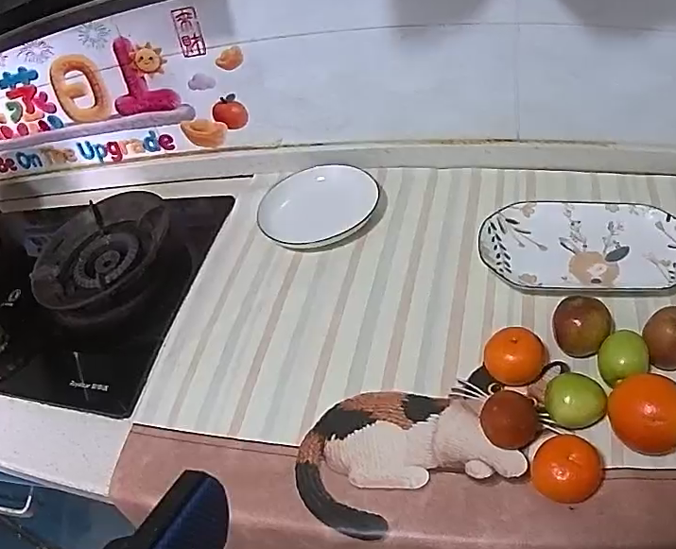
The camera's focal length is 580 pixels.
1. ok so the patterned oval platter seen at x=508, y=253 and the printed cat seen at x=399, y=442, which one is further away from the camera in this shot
The patterned oval platter, by depth.
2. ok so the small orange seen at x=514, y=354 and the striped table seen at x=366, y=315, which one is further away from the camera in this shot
The striped table, by depth.
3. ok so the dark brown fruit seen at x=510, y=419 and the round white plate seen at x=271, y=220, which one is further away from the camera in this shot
The round white plate, by depth.
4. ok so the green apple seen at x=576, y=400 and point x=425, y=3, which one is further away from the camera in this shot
Point x=425, y=3, by depth.
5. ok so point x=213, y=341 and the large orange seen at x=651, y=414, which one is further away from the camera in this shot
Point x=213, y=341, by depth.
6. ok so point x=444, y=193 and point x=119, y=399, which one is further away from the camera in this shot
Point x=444, y=193, by depth.
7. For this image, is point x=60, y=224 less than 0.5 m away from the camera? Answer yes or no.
no
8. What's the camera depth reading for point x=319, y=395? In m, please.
0.626 m or so.
